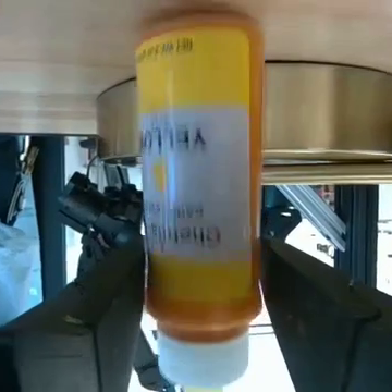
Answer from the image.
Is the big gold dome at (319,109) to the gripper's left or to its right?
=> right
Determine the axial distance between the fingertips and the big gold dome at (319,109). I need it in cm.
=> approximately 3 centimeters
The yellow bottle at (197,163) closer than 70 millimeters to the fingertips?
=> yes
